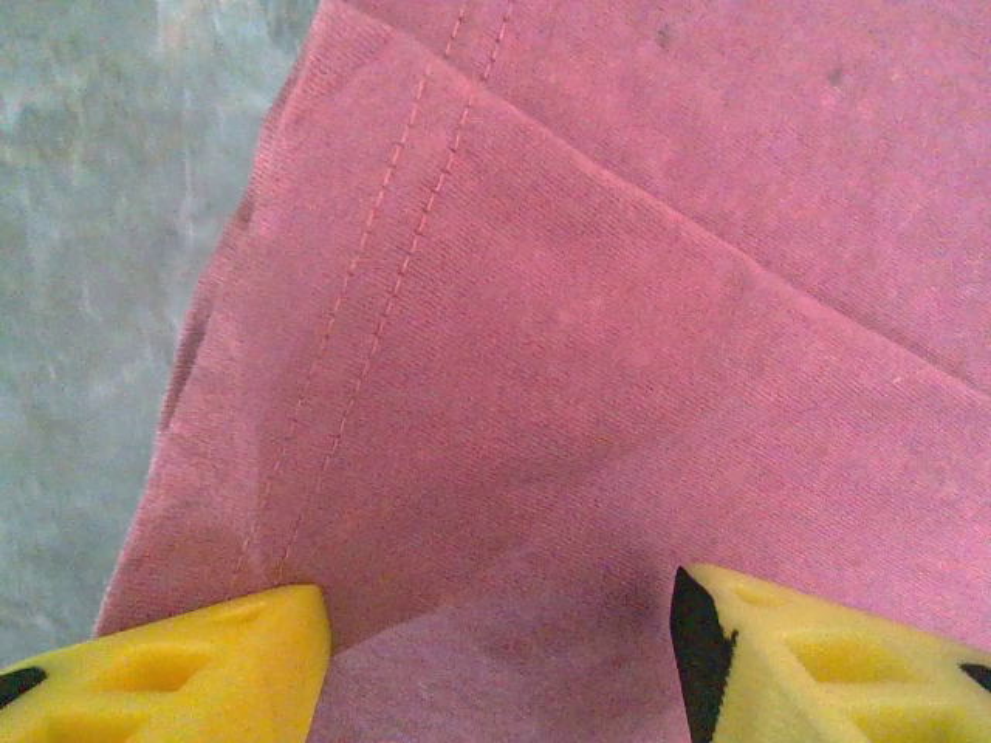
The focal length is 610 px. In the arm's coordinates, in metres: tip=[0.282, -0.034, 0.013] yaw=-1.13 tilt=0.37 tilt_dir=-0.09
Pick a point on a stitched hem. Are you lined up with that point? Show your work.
Stitched hem: at (372, 310)
Going straight down, the gripper lands at: (489, 581)
Offset right in the image ≈ -0.017 m
Offset up in the image ≈ 0.044 m
Image right, in the arm's axes = (cos(yaw), sin(yaw)) = (cos(-1.13), sin(-1.13)) = (0.427, -0.904)
Image up, in the arm's axes = (-sin(yaw), cos(yaw)) = (0.904, 0.427)
Move = offset right * image right + offset up * image up = -0.017 * (0.427, -0.904) + 0.044 * (0.904, 0.427) = (0.033, 0.034) m
New position = tip + move = (0.282, -0.034) + (0.033, 0.034) = (0.315, 0.000) m
Length of the move = sqrt(0.033^2 + 0.034^2) = 0.047 m
Lined up (within 0.02 m)? 0.047 >= 0.02, so no
